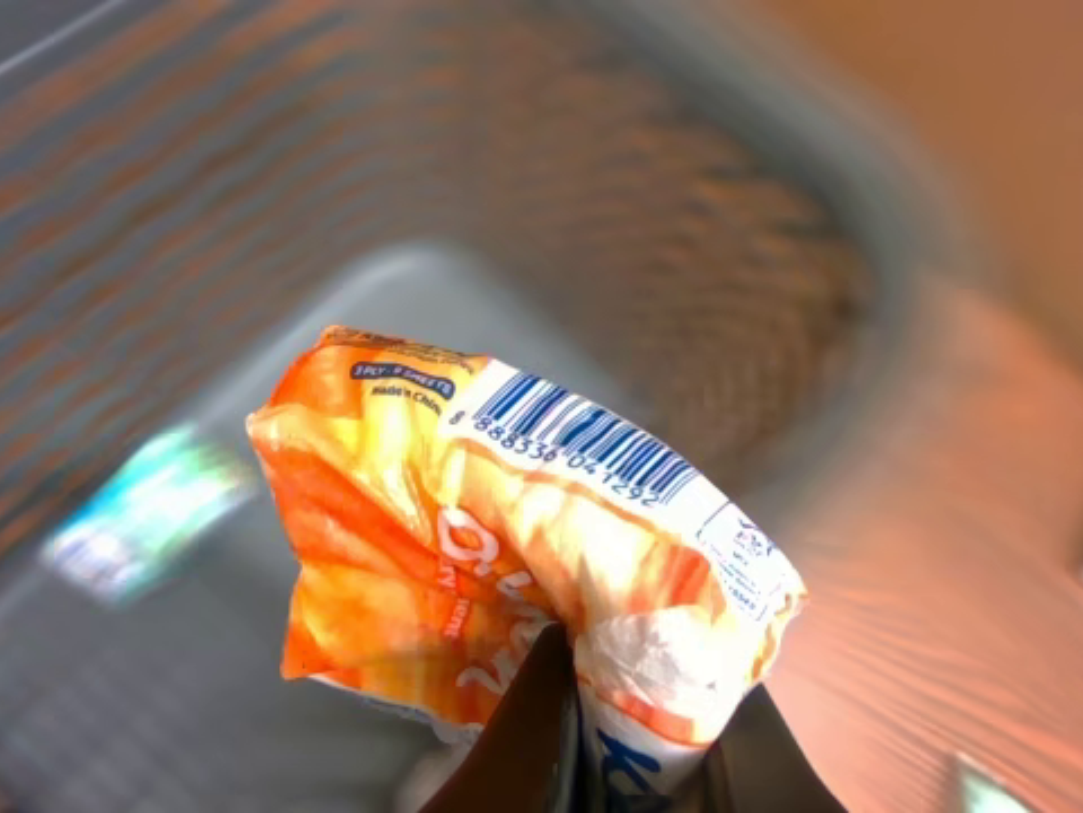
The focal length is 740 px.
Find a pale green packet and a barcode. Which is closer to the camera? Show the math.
Pale green packet: at (183, 482), depth: about 38.4 cm
Barcode: at (538, 414), depth: about 8.7 cm
Compare the depths: 8.7 < 38.4
Answer: barcode
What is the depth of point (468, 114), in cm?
44.4
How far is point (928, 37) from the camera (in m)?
0.50
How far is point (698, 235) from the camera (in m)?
0.56
